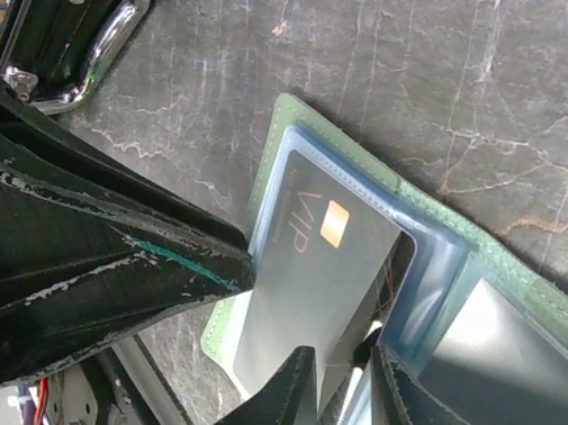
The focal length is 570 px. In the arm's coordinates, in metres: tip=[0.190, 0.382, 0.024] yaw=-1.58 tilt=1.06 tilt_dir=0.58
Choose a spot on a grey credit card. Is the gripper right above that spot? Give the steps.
Grey credit card: at (325, 277)
Where the gripper would land: (355, 355)
Offset right in the picture ≈ -0.011 m
Offset up in the picture ≈ 0.021 m
Picture right, in the arm's axes = (cos(yaw), sin(yaw)) = (cos(-1.58), sin(-1.58)) = (-0.009, -1.000)
Picture up, in the arm's axes = (-sin(yaw), cos(yaw)) = (1.000, -0.009)
Move = offset right * picture right + offset up * picture up = -0.011 * (-0.009, -1.000) + 0.021 * (1.000, -0.009) = (0.021, 0.011) m
Target = tip + move = (0.190, 0.382) + (0.021, 0.011) = (0.211, 0.393) m
Distance to move = sqrt(0.021^2 + 0.011^2) = 0.024 m
Lined up (within 0.02 m)? 0.024 >= 0.02, so no
